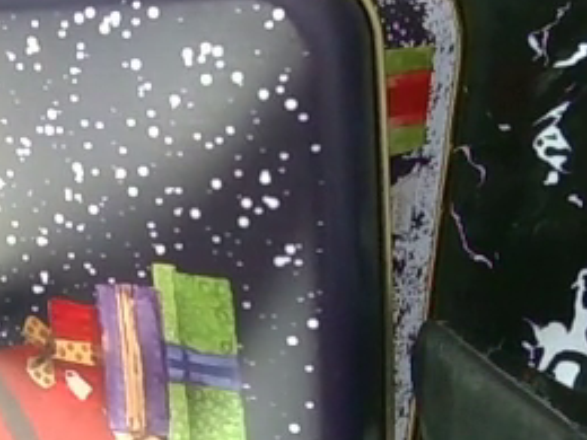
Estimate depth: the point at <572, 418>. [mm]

It's roughly 106 mm from the lens.

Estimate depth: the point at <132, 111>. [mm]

It's roughly 121 mm from the lens.

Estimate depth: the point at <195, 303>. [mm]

It's roughly 127 mm from the lens.

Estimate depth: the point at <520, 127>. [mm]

It's roughly 162 mm from the lens.

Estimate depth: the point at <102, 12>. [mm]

It's roughly 118 mm from the lens.

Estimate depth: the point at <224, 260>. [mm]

It's roughly 123 mm from the lens.

